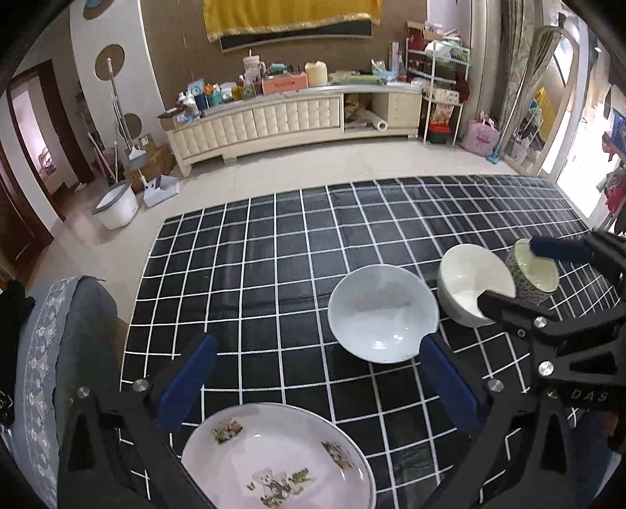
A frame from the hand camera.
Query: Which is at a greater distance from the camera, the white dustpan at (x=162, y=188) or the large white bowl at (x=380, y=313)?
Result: the white dustpan
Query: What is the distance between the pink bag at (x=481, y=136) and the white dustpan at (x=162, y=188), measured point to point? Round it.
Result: 225 cm
